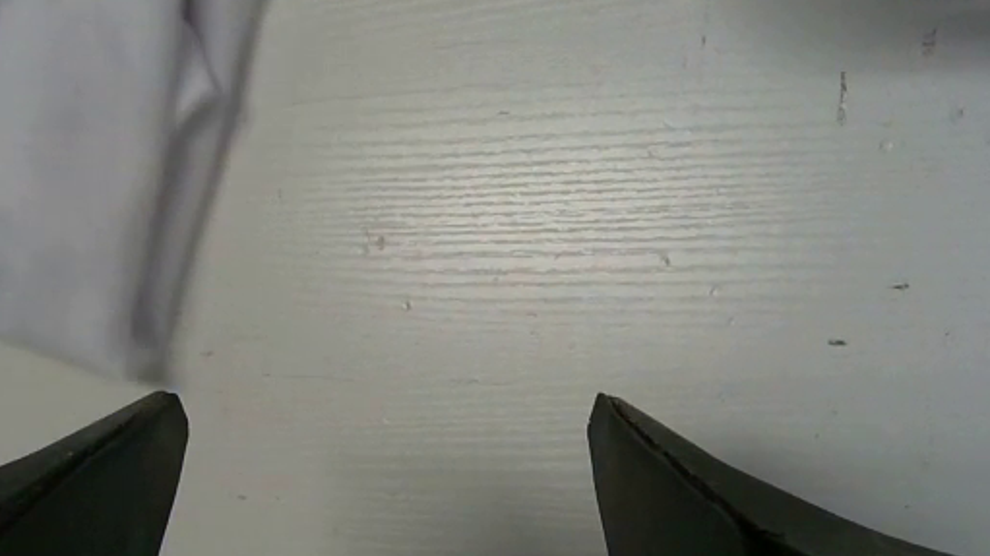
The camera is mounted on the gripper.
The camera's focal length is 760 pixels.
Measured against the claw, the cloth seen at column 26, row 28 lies left.
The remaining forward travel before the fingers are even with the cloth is 7.9 inches.
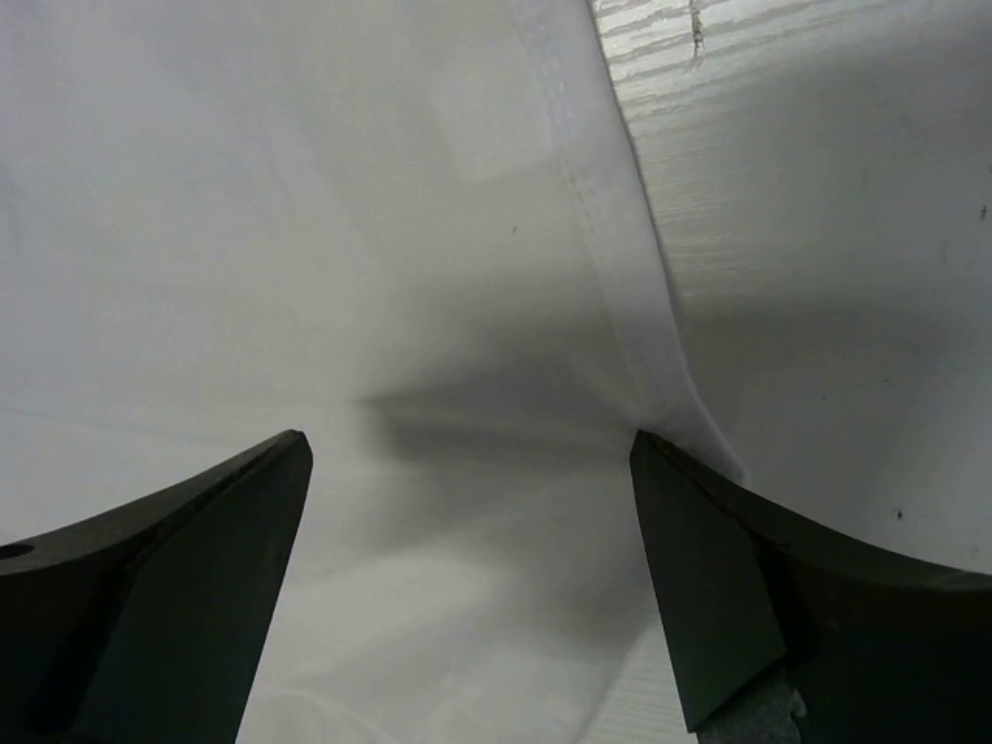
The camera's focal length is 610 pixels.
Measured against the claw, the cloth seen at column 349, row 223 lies left.
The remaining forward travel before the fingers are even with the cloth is 1.9 inches.
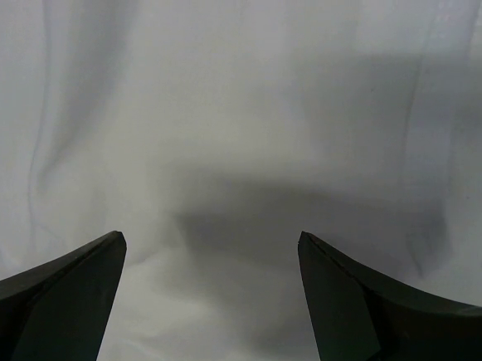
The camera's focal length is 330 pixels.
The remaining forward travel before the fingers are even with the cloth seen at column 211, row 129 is 1.8 inches.
